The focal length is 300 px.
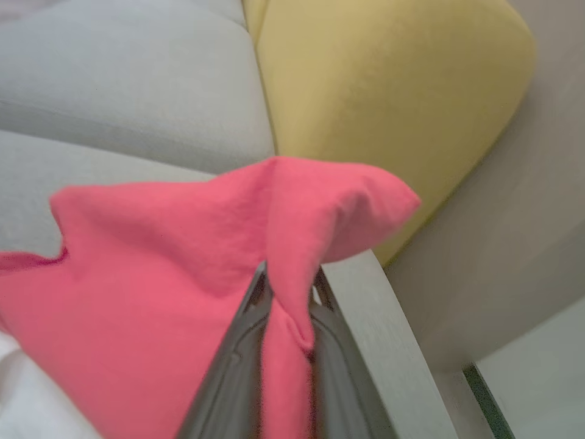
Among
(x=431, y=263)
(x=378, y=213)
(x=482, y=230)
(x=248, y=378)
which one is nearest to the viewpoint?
(x=248, y=378)

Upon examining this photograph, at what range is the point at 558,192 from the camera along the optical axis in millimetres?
441

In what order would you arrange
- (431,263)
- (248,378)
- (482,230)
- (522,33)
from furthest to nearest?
(431,263) > (482,230) > (522,33) > (248,378)

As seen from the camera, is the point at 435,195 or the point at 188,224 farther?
the point at 435,195

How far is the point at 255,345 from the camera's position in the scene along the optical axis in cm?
6.8

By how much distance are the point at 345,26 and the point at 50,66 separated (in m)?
0.456

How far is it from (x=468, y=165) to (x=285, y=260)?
0.564 m

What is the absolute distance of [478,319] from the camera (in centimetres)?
56.6

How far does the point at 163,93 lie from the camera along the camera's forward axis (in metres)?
0.521

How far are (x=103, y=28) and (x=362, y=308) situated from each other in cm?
74.7

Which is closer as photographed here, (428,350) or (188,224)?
(188,224)

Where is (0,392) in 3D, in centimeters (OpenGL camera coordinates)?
(-12.2, -7.2, -11.1)

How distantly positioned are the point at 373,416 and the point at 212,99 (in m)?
0.619

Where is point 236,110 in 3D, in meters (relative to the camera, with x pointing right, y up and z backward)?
(-0.111, 0.214, -0.604)

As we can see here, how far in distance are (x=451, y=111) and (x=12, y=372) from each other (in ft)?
1.778

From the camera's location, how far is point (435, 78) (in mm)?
427

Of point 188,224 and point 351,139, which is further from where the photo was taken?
point 351,139

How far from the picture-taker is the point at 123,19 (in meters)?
0.712

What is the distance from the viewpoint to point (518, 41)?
1.412 ft

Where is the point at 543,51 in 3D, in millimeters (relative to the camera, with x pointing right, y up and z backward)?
(409, 274, -497)

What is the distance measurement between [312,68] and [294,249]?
54.2 centimetres

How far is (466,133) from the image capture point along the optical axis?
0.488 m

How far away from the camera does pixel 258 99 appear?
0.719m
